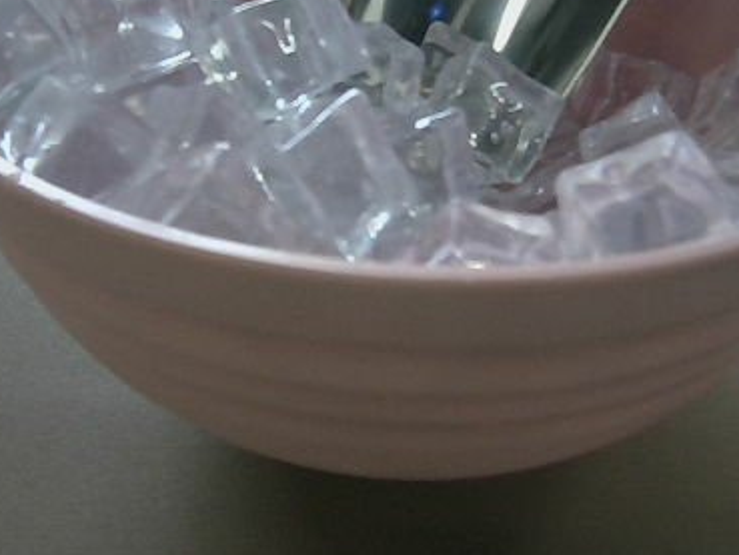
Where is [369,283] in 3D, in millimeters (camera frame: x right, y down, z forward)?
(0, 1, 117)

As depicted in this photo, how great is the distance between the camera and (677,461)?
22.4cm

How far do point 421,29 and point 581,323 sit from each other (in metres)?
0.121

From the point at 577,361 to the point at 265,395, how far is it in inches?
1.85

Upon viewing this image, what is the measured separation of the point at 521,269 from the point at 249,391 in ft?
0.161

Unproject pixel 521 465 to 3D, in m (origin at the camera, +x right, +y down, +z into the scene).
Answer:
(0.027, 0.033, 0.164)

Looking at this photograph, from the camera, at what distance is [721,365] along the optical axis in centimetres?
15.4

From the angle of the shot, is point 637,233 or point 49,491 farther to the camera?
point 49,491

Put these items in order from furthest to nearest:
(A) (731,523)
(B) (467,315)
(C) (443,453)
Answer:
(A) (731,523), (C) (443,453), (B) (467,315)

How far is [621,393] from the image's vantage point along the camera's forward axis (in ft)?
0.471

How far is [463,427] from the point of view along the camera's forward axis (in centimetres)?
14.4

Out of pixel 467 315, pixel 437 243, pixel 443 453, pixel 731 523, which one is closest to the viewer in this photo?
pixel 467 315

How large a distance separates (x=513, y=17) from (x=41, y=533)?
0.534ft

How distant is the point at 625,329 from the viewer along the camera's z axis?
127 mm

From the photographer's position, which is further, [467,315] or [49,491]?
[49,491]

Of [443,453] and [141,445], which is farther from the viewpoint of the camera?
[141,445]

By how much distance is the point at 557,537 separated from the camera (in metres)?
0.213

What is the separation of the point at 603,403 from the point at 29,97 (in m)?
0.125

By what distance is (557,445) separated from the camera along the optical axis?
15.6 cm

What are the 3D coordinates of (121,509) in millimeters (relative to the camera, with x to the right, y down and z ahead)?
(-58, 54, 221)

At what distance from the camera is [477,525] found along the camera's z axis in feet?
0.706

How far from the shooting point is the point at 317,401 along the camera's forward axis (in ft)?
0.459

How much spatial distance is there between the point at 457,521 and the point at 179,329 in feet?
0.346
